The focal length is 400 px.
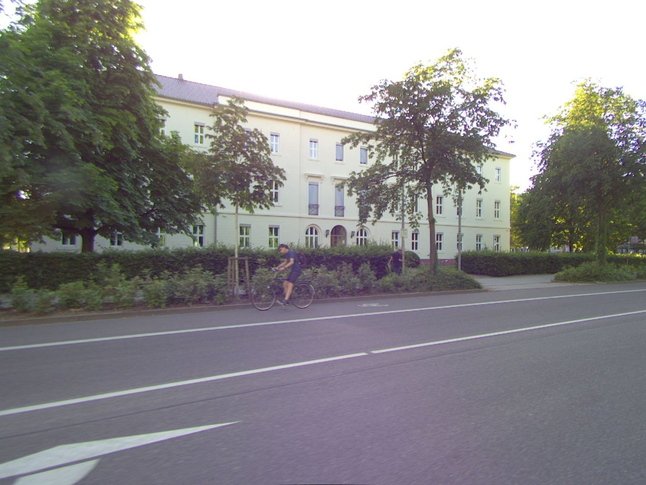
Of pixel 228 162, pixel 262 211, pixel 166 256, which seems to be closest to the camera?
pixel 228 162

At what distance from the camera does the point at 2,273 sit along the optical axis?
44.7 ft

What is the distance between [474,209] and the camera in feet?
155

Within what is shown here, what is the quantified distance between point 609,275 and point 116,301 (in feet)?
82.6

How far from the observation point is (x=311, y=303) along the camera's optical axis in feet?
37.5

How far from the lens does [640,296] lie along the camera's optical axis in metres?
12.9

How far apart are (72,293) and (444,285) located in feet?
42.0

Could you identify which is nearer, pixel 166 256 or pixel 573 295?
pixel 573 295

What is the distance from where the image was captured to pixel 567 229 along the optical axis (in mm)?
37376

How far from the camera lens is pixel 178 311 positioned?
10187 millimetres

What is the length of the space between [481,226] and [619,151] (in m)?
27.8

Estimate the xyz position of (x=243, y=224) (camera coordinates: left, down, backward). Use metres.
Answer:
(6.85, -1.50, -34.50)

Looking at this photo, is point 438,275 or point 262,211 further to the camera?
point 262,211

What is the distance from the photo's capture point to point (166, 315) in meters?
9.53

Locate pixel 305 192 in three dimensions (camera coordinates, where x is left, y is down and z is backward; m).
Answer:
(1.64, -4.48, -37.15)

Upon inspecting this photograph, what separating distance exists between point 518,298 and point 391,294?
13.7 feet

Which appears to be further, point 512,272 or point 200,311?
point 512,272

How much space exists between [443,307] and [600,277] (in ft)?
58.0

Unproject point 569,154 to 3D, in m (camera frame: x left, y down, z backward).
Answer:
(-13.57, -4.63, -21.74)

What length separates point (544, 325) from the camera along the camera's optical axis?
7522mm

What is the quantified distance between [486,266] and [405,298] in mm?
16935

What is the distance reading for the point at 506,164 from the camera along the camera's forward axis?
49566mm

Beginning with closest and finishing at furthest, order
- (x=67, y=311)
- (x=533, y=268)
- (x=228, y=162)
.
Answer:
(x=67, y=311) → (x=228, y=162) → (x=533, y=268)
